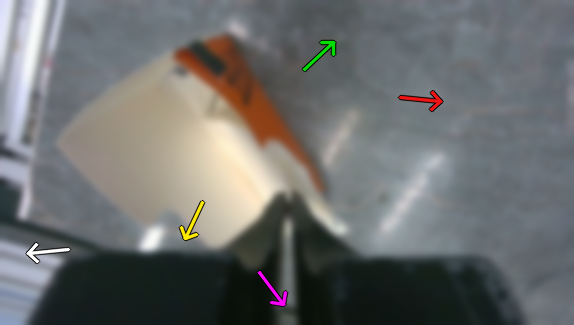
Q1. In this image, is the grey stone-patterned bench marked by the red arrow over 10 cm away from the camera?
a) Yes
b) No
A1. a

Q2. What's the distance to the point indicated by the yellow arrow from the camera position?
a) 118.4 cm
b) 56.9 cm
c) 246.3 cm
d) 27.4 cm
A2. d

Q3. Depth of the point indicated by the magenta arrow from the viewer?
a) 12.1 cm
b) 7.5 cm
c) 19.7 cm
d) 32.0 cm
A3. d

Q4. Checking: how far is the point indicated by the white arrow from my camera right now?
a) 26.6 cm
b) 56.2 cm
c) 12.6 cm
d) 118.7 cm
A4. a

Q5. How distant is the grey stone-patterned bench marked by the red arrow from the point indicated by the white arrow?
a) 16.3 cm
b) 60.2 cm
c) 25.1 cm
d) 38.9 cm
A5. d

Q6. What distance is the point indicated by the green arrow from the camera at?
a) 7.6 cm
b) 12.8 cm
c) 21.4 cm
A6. c

